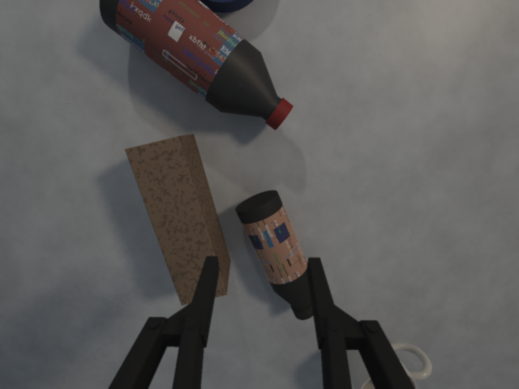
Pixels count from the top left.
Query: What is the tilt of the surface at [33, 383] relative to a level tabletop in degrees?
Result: 0°
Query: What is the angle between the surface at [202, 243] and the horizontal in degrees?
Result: 0°
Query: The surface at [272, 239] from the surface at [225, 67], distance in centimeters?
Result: 17.1cm
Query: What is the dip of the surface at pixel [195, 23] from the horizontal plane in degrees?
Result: 20°
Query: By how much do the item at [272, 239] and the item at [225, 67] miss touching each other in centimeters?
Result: 6.7cm
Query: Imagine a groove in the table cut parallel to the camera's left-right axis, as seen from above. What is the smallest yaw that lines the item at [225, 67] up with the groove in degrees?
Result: 37°
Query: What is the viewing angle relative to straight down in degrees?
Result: 15°
